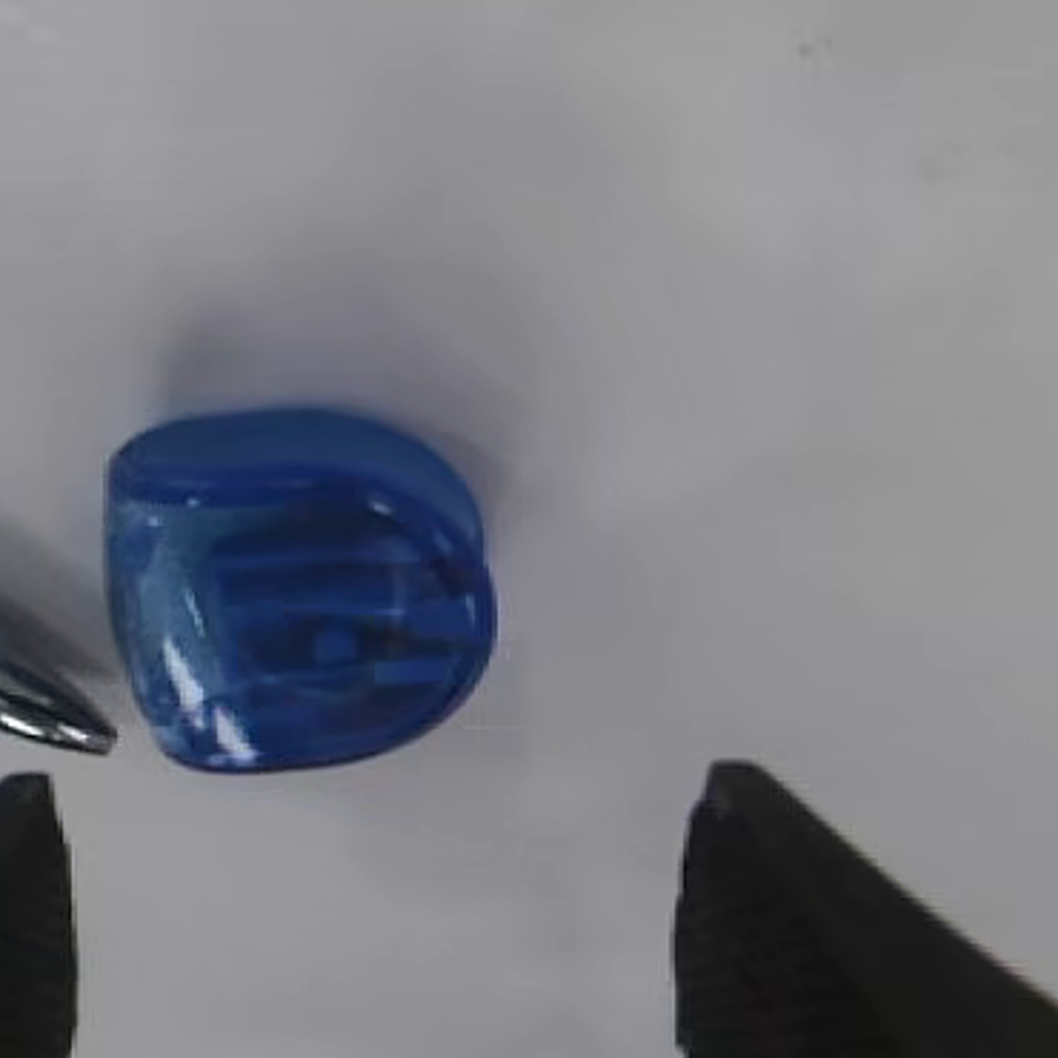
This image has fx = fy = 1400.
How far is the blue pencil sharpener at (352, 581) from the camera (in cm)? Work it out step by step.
Actual size ≈ 3.9 cm
Endpoints: (109, 606), (485, 568)
Apparent size = √((485 - 109)² + (606 - 568)²) = 378 px
Distance from the camera = focal length × actual size / apparent size = 1400 × 3.9 / 378 = 14.4 cm
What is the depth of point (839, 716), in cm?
16.9
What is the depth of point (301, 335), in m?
0.149
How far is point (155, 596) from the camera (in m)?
0.142
